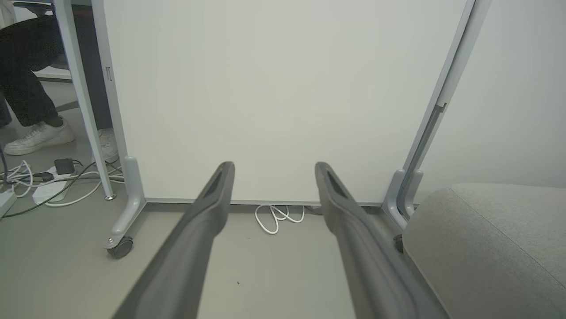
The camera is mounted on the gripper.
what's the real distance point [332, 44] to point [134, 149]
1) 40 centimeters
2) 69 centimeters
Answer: 2) 69 centimeters
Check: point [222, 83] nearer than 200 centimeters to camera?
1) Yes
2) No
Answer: 1) Yes
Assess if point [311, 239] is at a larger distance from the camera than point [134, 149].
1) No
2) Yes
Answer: 2) Yes
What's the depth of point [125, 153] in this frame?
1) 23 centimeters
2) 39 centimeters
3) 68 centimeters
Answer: 3) 68 centimeters
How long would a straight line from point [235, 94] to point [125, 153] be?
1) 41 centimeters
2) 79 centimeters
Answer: 1) 41 centimeters
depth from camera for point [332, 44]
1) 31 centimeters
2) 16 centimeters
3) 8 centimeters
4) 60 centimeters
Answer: 4) 60 centimeters
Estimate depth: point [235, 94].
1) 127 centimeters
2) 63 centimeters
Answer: 2) 63 centimeters
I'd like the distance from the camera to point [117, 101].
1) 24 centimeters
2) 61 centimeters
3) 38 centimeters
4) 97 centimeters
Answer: 2) 61 centimeters
